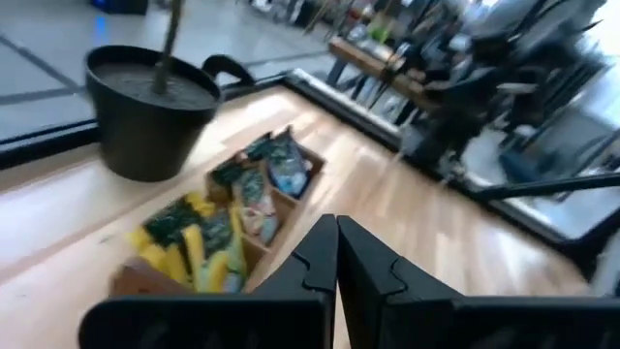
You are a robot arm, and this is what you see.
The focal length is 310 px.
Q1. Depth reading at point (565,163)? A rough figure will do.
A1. approximately 2.8 m

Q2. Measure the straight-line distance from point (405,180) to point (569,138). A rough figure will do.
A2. approximately 3.2 m

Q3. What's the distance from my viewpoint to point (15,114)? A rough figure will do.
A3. approximately 1.4 m

